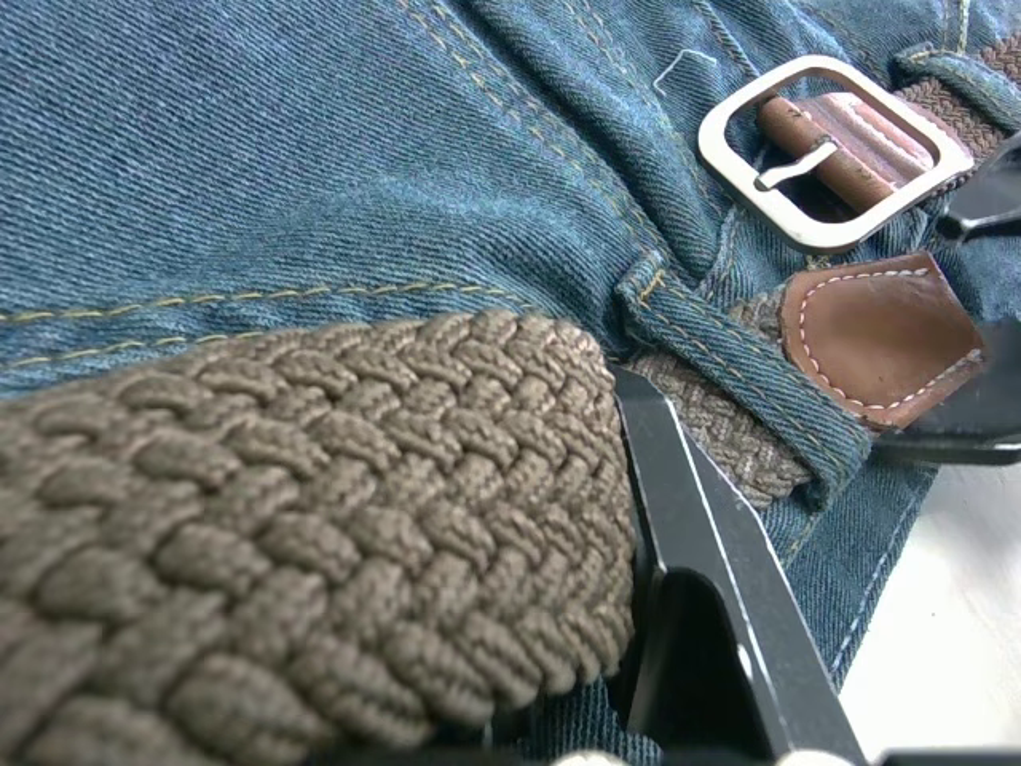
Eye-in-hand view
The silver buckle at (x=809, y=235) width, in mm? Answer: Just about 39 millimeters.
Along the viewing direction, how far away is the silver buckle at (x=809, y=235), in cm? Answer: Close to 12 centimeters.
